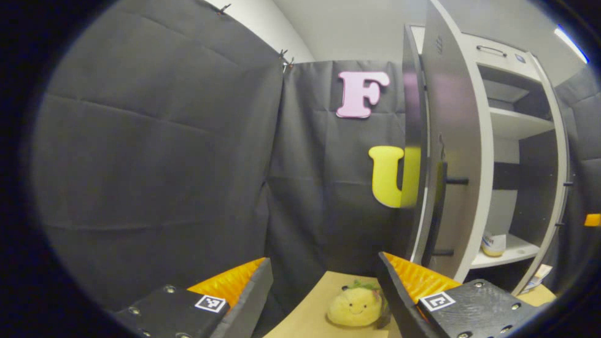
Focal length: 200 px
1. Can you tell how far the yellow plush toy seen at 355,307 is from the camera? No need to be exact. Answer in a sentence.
The yellow plush toy seen at 355,307 sits 504mm from the camera.
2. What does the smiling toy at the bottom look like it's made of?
Soft plush fabric
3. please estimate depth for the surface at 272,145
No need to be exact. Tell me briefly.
The surface at 272,145 is at a depth of 1154mm.
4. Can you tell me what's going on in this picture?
A gripper with two fingers reaches toward a smiling plush toy on a light surface, with dark sheeting, two big letters and an open cabinet behind it.
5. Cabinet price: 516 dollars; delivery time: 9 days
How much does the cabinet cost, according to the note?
The cabinet costs 516 dollars.
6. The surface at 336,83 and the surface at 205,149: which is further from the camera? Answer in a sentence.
Depth comparison of the surface at 336,83 and the surface at 205,149: the farther is the surface at 336,83.
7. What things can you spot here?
Plush toy, two letters, open cabinet, dark sheeting, gripper fingers
